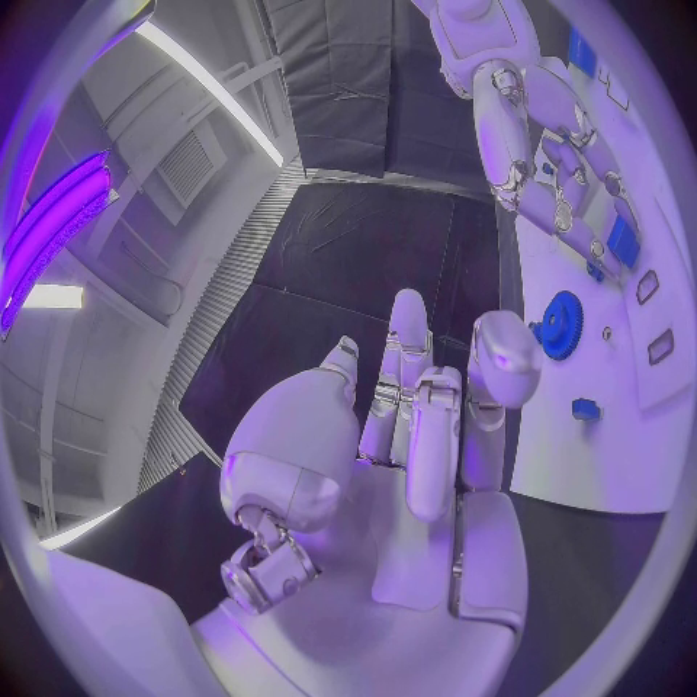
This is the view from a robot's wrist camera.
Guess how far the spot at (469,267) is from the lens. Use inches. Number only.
30.4
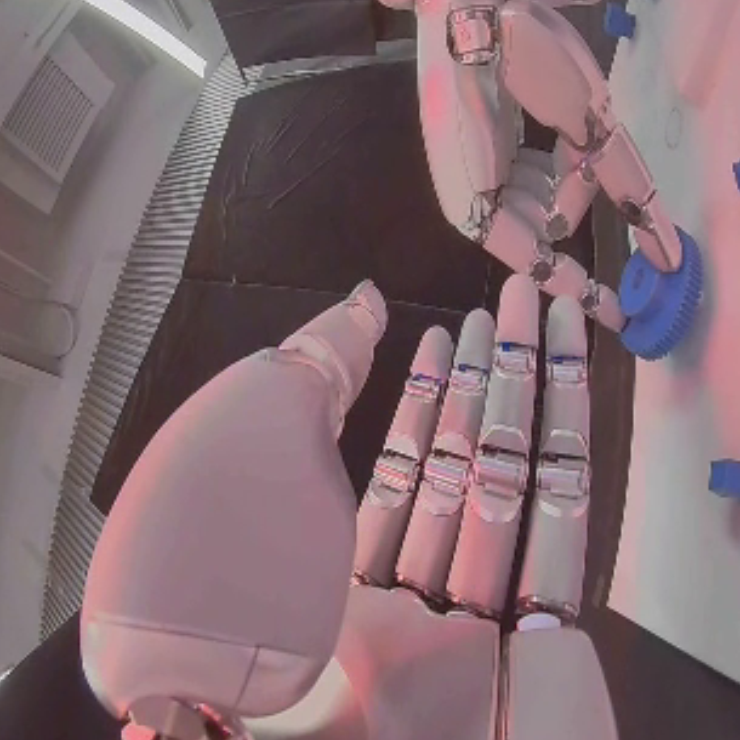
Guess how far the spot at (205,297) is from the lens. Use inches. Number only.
38.2
